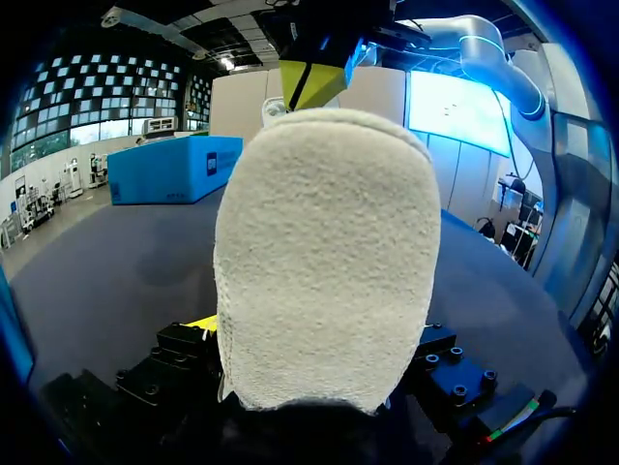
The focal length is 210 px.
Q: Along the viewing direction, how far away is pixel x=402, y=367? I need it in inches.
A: 1.9 inches.
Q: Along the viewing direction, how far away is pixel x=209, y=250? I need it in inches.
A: 8.7 inches.
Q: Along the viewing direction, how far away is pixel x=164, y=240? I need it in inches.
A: 9.0 inches.
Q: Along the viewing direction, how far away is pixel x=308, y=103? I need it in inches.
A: 4.0 inches.
